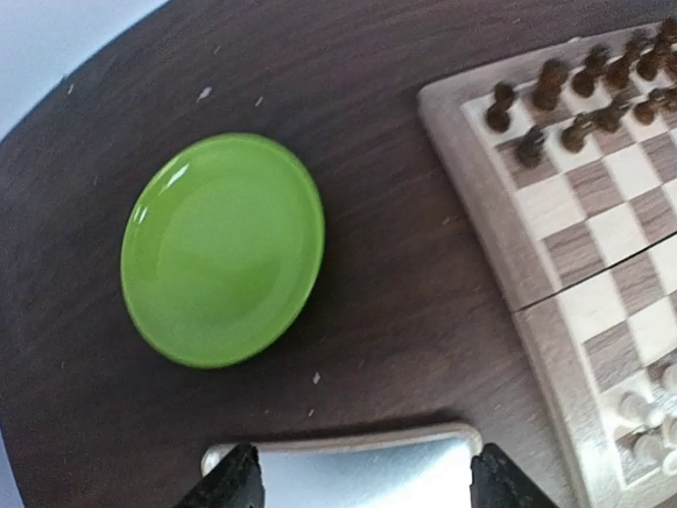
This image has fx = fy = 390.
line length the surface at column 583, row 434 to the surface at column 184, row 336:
23.9 cm
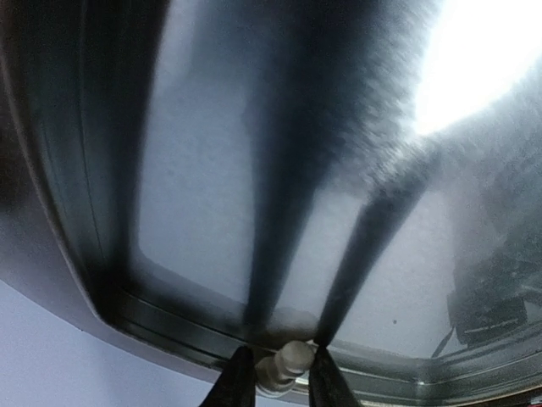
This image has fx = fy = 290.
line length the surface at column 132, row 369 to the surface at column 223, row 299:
35.4 cm
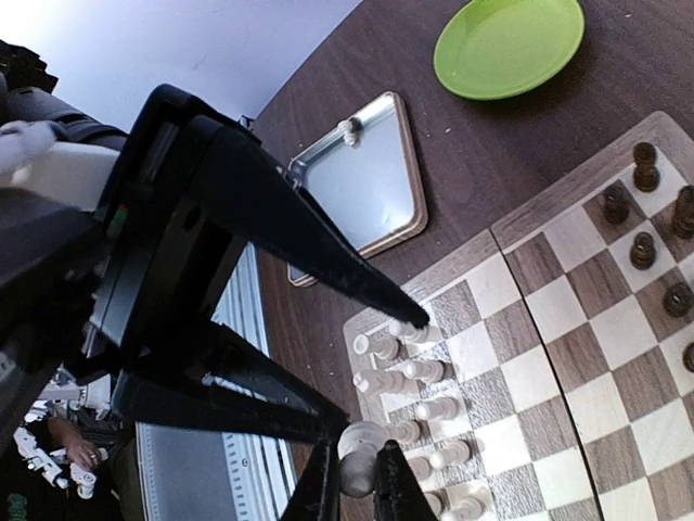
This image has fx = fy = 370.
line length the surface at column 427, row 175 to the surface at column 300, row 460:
29.2 cm
